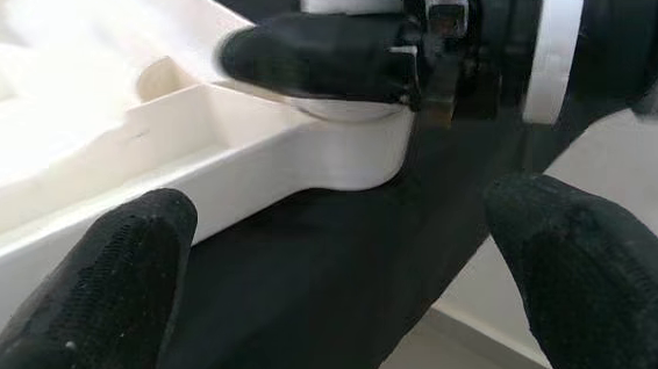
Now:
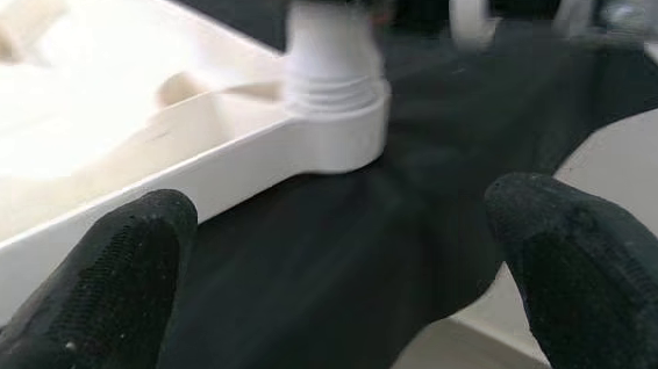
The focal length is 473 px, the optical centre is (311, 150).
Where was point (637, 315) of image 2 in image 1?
on the gripper
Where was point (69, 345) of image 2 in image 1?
on the gripper
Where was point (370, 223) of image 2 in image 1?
[388, 253]
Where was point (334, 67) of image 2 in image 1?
hidden
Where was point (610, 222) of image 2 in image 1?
on the gripper
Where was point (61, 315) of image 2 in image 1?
on the gripper
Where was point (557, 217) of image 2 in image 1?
on the gripper
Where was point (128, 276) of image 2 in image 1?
on the gripper
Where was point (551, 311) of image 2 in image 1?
on the gripper
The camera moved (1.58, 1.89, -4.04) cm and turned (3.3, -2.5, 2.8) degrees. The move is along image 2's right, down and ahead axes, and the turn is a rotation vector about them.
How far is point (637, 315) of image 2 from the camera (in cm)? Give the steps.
Same point in image 1: it moves with the camera, so can't triangulate
Estimated depth ~ 6.0 cm
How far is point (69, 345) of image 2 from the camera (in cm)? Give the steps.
Same point in image 1: it moves with the camera, so can't triangulate
Estimated depth ~ 5.8 cm
